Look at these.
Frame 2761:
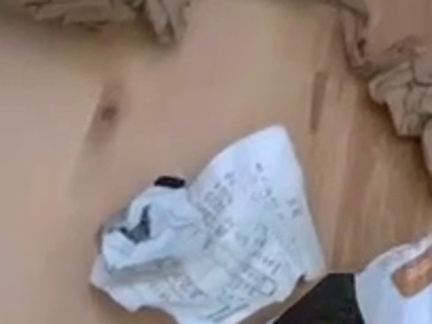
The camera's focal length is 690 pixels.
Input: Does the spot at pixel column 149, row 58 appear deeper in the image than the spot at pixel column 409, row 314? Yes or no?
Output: yes
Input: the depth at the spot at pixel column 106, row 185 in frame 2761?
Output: about 228 mm
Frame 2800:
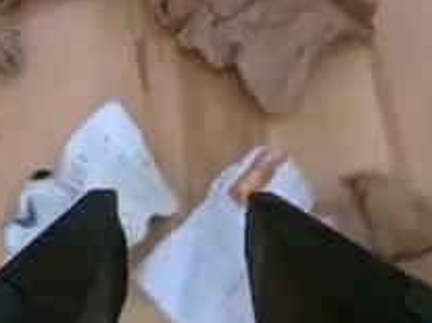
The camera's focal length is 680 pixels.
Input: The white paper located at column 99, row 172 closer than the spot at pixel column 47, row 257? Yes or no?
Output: no
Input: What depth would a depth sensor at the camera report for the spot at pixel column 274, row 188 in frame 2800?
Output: about 266 mm
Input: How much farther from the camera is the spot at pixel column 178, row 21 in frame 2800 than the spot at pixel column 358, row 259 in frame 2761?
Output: 73 mm
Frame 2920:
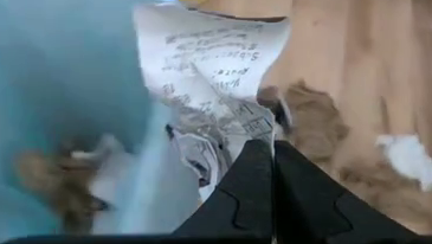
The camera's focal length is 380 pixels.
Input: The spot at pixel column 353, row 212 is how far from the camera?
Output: about 66 mm
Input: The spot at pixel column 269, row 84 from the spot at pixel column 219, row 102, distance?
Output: about 432 mm
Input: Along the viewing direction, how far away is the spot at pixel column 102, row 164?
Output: about 401 mm
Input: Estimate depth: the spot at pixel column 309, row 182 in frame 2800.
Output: about 291 mm
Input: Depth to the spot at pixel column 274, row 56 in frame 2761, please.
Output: about 264 mm
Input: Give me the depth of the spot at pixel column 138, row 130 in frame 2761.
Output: about 238 mm
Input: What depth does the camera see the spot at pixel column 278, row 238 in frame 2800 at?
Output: about 92 mm
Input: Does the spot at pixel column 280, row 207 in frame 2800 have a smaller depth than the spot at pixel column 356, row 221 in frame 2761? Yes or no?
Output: yes
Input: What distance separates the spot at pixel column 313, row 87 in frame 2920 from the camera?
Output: about 535 mm
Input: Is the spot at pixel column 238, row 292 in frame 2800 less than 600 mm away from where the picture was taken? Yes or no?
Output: yes
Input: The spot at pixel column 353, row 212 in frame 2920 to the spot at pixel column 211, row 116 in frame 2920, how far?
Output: about 62 mm
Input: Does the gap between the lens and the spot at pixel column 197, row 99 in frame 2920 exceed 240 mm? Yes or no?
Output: no
